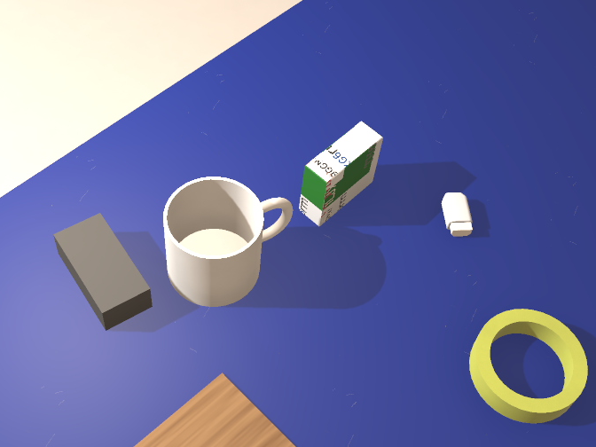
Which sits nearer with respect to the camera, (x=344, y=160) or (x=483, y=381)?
(x=483, y=381)

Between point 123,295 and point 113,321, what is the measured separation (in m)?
0.03

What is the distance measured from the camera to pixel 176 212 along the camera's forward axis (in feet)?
2.68

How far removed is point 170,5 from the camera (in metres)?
1.96

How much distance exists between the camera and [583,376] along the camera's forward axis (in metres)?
0.79

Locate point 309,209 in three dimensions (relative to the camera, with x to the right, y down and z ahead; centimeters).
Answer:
(1.1, -1.4, 88.3)

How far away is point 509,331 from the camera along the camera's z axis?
832mm

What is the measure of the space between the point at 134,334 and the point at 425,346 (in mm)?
264

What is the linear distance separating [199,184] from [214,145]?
0.447 feet

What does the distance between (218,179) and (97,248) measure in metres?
0.13

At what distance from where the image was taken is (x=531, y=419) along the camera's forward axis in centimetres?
78.1

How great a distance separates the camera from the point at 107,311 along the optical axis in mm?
785

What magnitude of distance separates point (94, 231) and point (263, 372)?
20.2 cm

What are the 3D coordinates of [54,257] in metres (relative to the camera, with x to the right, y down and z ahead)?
(-0.228, 0.032, 0.847)

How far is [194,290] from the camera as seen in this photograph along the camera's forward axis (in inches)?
31.92

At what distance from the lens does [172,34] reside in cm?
191.0

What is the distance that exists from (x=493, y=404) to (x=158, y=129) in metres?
0.44

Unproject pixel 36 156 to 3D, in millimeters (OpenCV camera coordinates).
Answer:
(-490, -126, 1702)

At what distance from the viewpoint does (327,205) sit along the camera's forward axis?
0.87 meters
